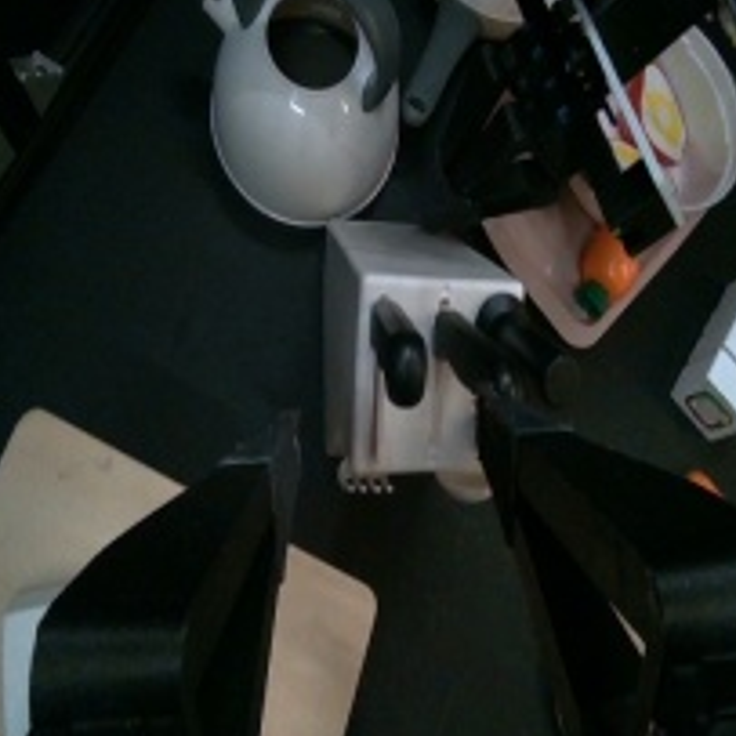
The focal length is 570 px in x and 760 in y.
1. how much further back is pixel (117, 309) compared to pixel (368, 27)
About 5.6 centimetres.
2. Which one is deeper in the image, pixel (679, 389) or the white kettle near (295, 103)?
Pixel (679, 389) is more distant.
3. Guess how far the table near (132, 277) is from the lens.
Estimated at 34.7 centimetres.
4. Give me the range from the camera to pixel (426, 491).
It's roughly 35.0 centimetres from the lens.
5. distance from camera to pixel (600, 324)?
It's 37.7 centimetres away.
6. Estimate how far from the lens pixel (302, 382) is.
About 35.2 centimetres.
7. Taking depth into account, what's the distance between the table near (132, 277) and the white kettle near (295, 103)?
About 12.8 centimetres, straight-line.
